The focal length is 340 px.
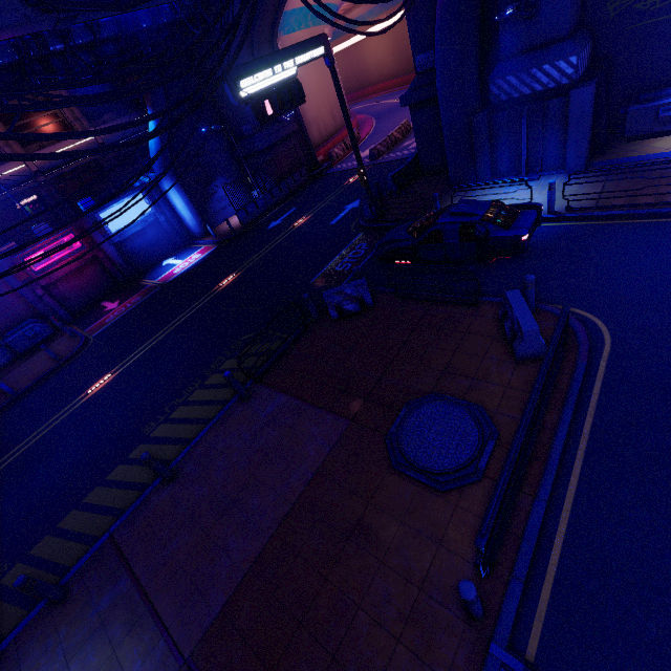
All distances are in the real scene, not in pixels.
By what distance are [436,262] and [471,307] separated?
2.62m

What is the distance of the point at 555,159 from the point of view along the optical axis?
13.2 metres

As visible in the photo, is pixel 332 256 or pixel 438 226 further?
pixel 332 256

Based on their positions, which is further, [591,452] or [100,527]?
[100,527]

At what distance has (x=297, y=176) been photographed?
26.9m

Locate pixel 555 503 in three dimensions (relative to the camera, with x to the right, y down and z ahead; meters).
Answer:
(3.58, 2.74, 5.47)

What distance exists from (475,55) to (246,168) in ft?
59.0

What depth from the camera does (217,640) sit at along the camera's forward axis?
5547 millimetres

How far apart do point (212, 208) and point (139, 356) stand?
1596 centimetres

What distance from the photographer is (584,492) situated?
5.45 meters

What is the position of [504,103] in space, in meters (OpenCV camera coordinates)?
(6.72, -9.22, 13.32)

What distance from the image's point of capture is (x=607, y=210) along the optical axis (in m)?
10.5

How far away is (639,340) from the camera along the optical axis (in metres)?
7.08

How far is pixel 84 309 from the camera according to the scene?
23266mm

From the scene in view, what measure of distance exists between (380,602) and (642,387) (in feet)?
20.0

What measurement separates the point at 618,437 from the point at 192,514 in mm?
8619

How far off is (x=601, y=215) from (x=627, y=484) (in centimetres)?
877

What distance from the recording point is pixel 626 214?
10062 mm

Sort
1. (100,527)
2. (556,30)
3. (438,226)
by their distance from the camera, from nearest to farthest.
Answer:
(100,527), (438,226), (556,30)

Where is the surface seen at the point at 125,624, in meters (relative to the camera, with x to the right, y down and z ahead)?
(-3.92, 5.39, 6.26)

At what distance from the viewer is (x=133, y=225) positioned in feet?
79.2

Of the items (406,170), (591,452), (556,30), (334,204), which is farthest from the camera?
(334,204)

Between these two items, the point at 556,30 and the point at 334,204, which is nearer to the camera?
the point at 556,30
